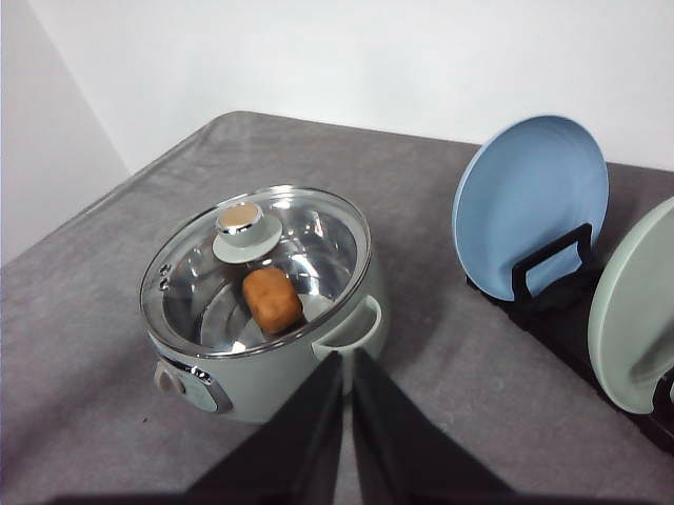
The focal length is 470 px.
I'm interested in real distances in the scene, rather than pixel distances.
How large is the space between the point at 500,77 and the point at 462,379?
465 mm

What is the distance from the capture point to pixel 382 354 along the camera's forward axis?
53.5 cm

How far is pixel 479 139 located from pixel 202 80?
26.31 inches

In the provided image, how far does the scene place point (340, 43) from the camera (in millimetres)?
835

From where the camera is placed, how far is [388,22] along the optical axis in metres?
0.761

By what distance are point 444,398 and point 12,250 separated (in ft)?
4.744

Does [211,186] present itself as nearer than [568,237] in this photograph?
No

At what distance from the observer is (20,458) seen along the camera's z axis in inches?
20.79

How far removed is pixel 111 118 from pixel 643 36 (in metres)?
1.413

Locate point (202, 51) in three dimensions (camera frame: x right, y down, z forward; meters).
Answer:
(-0.313, -0.437, 1.046)

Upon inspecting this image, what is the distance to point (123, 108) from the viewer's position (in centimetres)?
139.8

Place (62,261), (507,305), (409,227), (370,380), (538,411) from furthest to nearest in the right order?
(62,261) → (409,227) → (507,305) → (538,411) → (370,380)

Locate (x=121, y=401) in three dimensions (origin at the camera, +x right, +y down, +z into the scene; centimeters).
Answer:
(-26.2, 17.6, 55.9)

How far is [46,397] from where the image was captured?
23.08 inches

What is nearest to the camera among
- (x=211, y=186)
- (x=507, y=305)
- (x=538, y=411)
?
(x=538, y=411)

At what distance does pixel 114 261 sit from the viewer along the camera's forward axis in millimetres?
764

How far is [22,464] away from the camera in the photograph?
0.522 meters

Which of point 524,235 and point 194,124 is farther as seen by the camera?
point 194,124

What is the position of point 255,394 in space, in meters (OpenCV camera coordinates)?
(-0.082, 0.129, 0.430)

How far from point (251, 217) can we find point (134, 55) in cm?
98.3

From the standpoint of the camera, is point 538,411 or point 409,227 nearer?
point 538,411

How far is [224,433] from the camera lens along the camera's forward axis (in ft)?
1.643

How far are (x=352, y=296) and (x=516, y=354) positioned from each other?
0.201 m
